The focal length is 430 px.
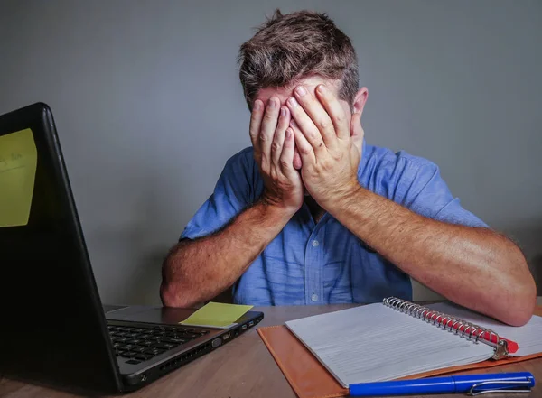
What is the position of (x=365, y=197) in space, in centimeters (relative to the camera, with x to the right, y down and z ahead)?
(19, 0, 86)

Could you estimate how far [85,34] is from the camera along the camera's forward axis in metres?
1.80

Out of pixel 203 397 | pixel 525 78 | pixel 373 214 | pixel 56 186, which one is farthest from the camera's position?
pixel 525 78

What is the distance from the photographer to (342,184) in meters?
0.88

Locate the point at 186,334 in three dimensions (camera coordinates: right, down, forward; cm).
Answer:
(-12, 19, 61)

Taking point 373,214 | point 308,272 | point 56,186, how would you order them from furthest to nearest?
point 308,272 → point 373,214 → point 56,186

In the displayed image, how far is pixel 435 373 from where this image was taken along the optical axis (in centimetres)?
45

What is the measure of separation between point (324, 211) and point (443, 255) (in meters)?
0.38

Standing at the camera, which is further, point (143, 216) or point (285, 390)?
point (143, 216)

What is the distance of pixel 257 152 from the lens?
0.94 metres

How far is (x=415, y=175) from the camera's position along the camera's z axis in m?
0.98

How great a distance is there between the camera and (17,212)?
1.25 ft

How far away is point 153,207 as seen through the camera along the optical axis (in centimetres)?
176

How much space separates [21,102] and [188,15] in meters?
0.85

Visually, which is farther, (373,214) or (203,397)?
(373,214)

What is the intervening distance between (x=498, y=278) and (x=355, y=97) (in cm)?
55

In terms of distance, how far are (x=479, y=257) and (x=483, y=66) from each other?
44.0 inches

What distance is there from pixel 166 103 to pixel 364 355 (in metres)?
1.48

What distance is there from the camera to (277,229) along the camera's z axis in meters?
0.97

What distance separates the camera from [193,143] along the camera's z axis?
5.69ft

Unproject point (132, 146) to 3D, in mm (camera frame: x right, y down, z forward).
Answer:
(-579, -219, 1776)

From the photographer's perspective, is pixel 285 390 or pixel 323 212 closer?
pixel 285 390

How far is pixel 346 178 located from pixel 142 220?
1136 mm
